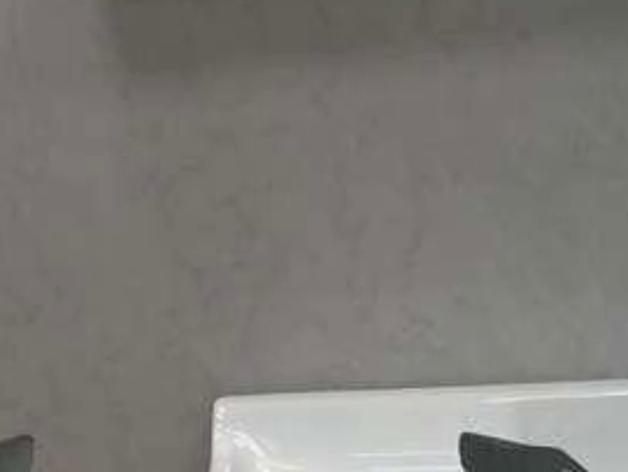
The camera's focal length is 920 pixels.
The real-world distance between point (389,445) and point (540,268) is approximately 6.5 inches.
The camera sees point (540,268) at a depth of 26.6 inches.
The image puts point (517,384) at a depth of 27.2 inches.
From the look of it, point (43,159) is 26.1 inches from the camera.
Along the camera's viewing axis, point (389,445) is 25.9 inches out.
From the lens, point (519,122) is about 25.8 inches away.
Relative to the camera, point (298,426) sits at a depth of 26.1 inches.
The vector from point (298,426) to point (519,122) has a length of 10.4 inches.
